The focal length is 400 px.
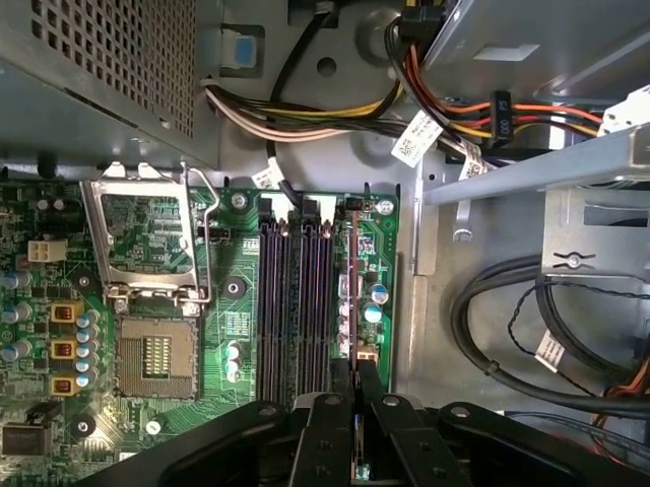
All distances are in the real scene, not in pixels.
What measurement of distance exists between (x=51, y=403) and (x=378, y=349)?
0.169 m

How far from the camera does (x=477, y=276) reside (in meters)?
0.213

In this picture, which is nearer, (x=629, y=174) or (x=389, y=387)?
(x=629, y=174)

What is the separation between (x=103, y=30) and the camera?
0.096m

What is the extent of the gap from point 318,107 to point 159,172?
3.33 inches

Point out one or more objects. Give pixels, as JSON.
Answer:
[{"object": "ram", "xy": [351, 295]}]

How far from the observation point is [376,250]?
20.0 centimetres

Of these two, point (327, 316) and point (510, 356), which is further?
point (510, 356)

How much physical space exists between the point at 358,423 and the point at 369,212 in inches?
4.03

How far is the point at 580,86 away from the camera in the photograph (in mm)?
169

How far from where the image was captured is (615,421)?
0.701 ft

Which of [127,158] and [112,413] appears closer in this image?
[127,158]

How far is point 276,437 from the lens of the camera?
10.0cm

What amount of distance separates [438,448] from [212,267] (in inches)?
5.63

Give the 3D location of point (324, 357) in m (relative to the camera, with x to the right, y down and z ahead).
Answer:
(-0.001, 0.055, 0.200)

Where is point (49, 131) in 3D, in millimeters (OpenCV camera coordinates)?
(-85, -36, 123)

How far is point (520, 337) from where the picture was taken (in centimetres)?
21.8

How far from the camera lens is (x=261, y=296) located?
196 millimetres
